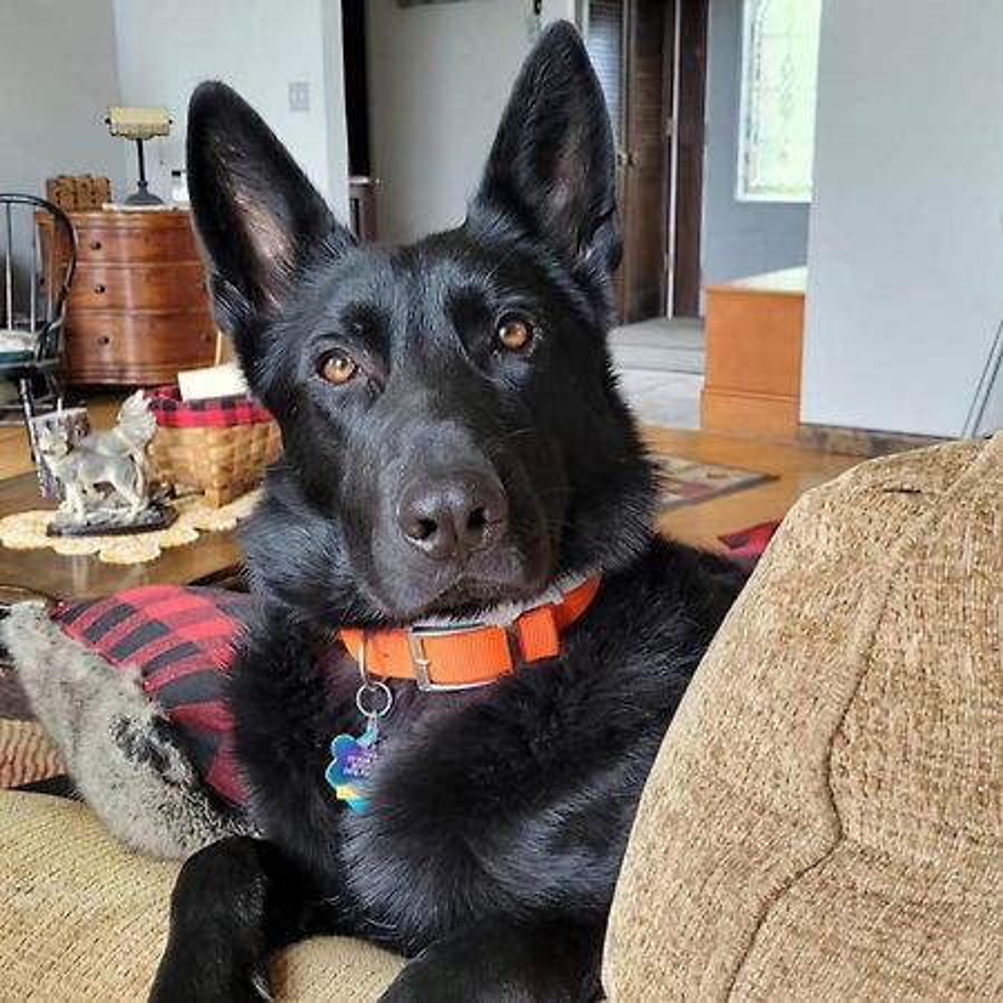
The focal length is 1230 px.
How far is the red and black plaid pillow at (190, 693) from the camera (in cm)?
140.3
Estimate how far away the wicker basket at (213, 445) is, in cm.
244.1
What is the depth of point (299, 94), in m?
5.355
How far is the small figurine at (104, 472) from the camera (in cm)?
232.4
